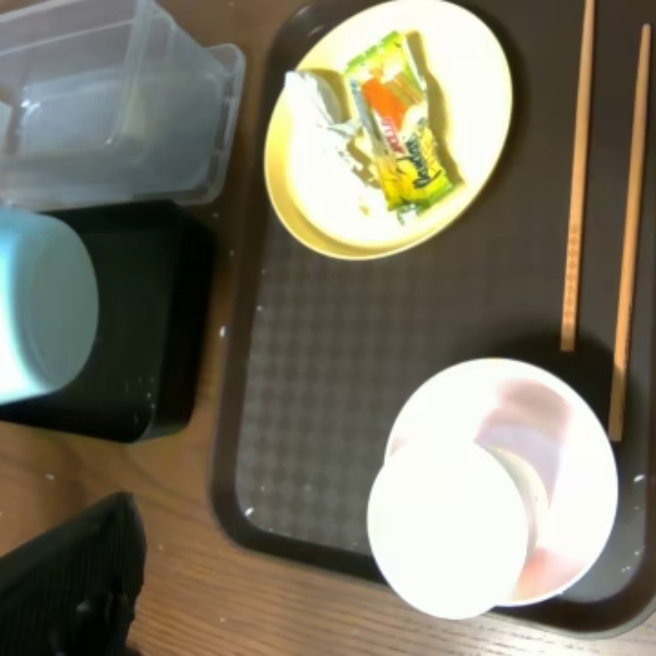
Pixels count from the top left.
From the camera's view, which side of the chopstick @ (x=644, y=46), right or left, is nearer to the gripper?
left
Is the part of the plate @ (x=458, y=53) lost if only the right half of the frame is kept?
no
